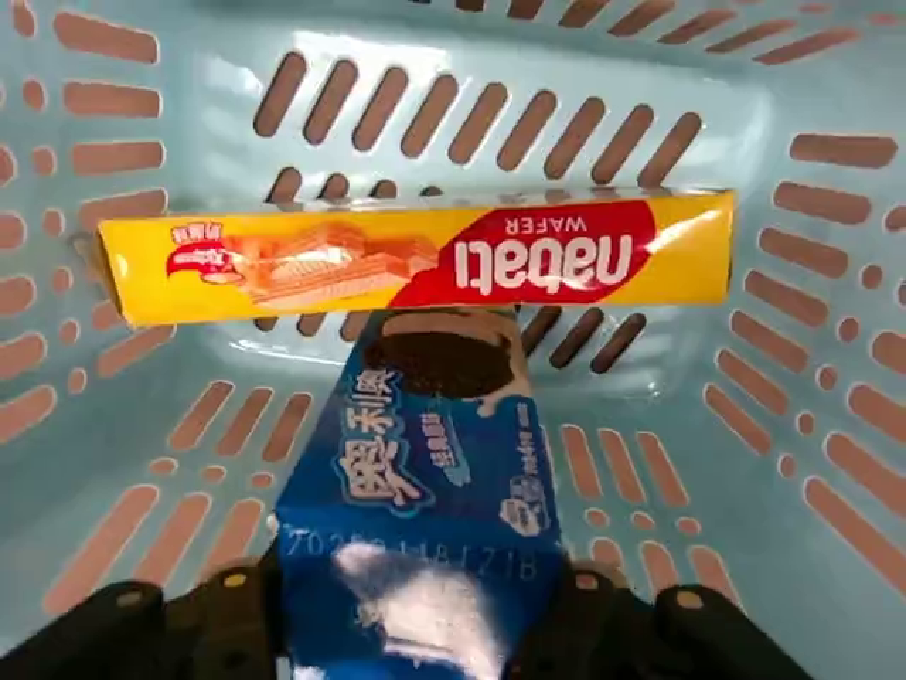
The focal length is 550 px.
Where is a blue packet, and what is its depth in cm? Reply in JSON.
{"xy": [422, 558], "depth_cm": 10.6}
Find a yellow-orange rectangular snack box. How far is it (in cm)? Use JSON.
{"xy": [612, 248], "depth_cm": 16.5}
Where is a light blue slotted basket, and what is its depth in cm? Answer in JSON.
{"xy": [731, 459], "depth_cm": 24.0}
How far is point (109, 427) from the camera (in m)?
0.211
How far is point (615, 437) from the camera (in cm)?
27.4
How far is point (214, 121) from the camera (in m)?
0.240
